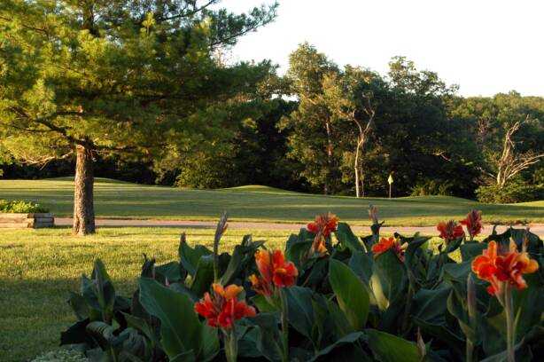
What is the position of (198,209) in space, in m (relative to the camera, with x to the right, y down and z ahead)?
(-2.47, 0.97, 21.50)

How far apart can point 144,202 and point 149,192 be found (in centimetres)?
464

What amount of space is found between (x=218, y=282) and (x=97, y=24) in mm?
10698

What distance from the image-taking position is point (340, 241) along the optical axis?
2.20m

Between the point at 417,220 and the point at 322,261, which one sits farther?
the point at 417,220

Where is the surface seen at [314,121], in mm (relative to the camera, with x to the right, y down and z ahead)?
(2609, -3652, 39438)

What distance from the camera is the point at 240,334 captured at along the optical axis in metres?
1.21

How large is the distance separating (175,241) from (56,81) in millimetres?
3326

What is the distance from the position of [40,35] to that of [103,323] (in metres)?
10.6

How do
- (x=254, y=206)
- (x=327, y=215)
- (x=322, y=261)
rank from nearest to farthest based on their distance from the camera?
(x=322, y=261)
(x=327, y=215)
(x=254, y=206)

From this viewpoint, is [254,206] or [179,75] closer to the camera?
[179,75]

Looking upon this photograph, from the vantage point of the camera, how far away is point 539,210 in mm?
22312

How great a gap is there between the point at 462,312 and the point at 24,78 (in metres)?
9.60

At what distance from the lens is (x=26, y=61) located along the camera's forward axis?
31.5 feet

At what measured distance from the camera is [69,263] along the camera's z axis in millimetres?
8109

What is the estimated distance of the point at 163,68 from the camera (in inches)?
429

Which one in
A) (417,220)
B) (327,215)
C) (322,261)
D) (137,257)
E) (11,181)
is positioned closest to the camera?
(322,261)

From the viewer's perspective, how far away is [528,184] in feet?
126

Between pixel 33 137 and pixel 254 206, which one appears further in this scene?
pixel 254 206

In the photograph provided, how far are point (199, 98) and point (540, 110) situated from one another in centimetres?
3983

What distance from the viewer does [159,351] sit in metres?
1.39

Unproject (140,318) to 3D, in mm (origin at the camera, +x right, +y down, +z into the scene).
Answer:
(-287, 301, 1388)

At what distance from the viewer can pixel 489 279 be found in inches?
38.1
